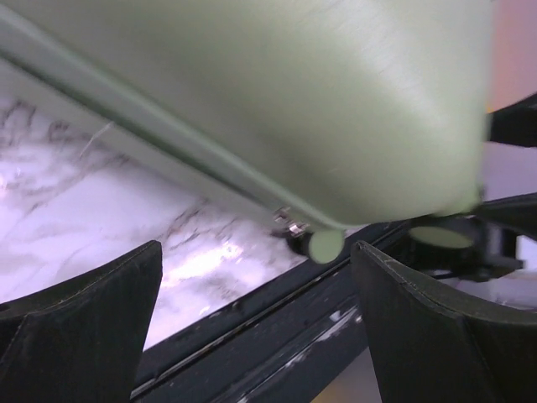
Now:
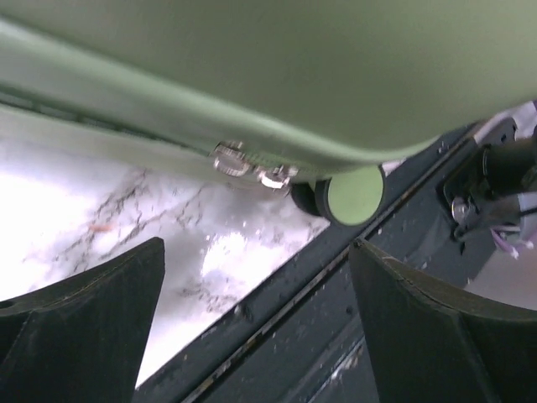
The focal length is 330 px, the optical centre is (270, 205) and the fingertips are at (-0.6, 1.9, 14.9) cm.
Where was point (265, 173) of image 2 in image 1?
[296, 224]
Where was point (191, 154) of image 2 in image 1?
[258, 205]
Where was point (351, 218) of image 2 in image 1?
[321, 259]
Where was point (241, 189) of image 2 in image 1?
[256, 225]
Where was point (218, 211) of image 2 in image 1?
[240, 236]
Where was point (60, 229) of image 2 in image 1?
[154, 225]
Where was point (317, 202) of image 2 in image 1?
[303, 245]
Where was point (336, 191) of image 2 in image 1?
[316, 240]
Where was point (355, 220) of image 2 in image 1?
[324, 260]
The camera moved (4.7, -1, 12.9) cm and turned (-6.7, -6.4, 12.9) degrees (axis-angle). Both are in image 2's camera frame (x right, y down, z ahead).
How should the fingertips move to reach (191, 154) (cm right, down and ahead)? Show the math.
Same point in image 1: (258, 205)
Lens distortion: small
With the camera's turn undone = (258, 205) rotated by (6.7, 6.4, -12.9) degrees = (291, 165)
Shift in x = 291 - 191 = 100 px
Pixels from centre = 291 - 270 = 21 px
Depth = (focal length * move right - pixels from centre * move ahead) / shift = (330 * 4.7 - 21 * 12.9) / 100 = (1551 - 270.9) / 100 = 1280.1 / 100 = 12.8 cm
Right of the camera = (x - centre x) * depth / focal length = (191 - 270) * 12.8 / 330 = -3.1 cm
Down from the camera = (y - centre y) * depth / focal length = (154 - 205) * 12.8 / 330 = -2.0 cm
From the fingertips = (right, down, depth) - fingertips = (-3.1, -2.0, 12.8) - (-0.6, 1.9, 14.9) = (-2.5, -3.9, -2.1) cm
Would closing now pinch that exact spot? no
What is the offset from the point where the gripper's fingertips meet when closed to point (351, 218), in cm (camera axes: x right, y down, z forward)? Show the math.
Same point in image 1: (321, 259)
Lens distortion: small
With the camera's turn undone = (321, 259) rotated by (6.7, 6.4, -12.9) degrees = (365, 204)
Shift in x = 365 - 351 = 14 px
Pixels from centre = 365 - 270 = 95 px
Depth = (focal length * move right - pixels from centre * move ahead) / shift = (330 * 4.7 - 95 * 12.9) / 14 = (1551 - 1225.5) / 14 = 325.5 / 14 = 23.2 cm
Right of the camera = (x - centre x) * depth / focal length = (351 - 270) * 23.2 / 330 = 5.7 cm
Down from the camera = (y - centre y) * depth / focal length = (218 - 205) * 23.2 / 330 = 0.9 cm
From the fingertips = (right, down, depth) - fingertips = (5.7, 0.9, 23.2) - (-0.6, 1.9, 14.9) = (6.3, -1.0, 8.3) cm
Would closing now pinch that exact spot? no
